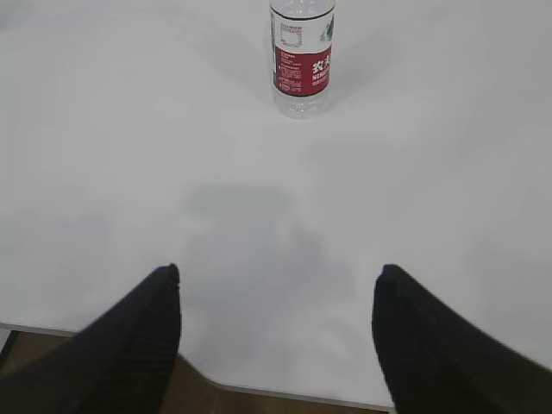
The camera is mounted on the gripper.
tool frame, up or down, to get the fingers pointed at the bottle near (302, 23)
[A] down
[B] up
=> B
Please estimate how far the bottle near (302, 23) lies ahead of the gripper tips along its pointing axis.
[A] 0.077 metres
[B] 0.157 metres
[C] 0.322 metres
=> C
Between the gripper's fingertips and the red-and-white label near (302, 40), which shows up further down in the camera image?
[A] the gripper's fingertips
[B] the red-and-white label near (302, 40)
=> A
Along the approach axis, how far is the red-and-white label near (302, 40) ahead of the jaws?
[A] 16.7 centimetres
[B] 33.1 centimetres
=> B
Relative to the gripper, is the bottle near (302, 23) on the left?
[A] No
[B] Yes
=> A
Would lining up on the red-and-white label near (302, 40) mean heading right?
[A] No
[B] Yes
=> B
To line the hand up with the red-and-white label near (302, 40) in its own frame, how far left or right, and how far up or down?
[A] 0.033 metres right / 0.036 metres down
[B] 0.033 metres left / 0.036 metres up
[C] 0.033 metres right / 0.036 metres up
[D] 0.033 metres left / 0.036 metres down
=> C
